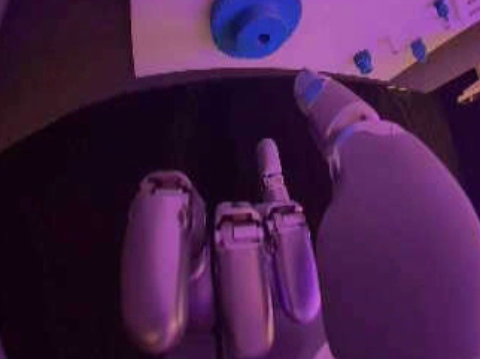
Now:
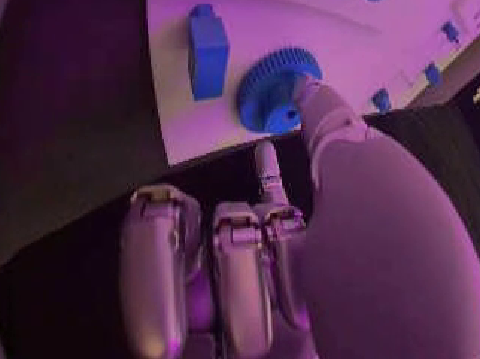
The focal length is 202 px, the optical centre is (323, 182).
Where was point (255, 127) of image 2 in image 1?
[227, 48]
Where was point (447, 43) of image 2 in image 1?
[438, 21]
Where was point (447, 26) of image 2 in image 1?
[439, 1]
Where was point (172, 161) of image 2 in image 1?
[138, 73]
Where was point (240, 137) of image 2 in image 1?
[211, 61]
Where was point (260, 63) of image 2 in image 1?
out of view
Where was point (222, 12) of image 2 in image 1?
out of view
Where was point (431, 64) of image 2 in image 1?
[419, 40]
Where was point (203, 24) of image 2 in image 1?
out of view
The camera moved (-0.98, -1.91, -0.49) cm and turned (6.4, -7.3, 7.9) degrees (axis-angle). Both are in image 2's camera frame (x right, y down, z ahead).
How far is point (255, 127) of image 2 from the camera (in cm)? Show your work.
Match in image 1: (227, 48)
Lens distortion: too large to triangulate
Depth by eye ≈ 13.0 cm
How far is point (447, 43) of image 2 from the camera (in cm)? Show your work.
Match in image 1: (438, 21)
Lens distortion: too large to triangulate
Depth by eye ≈ 21.2 cm
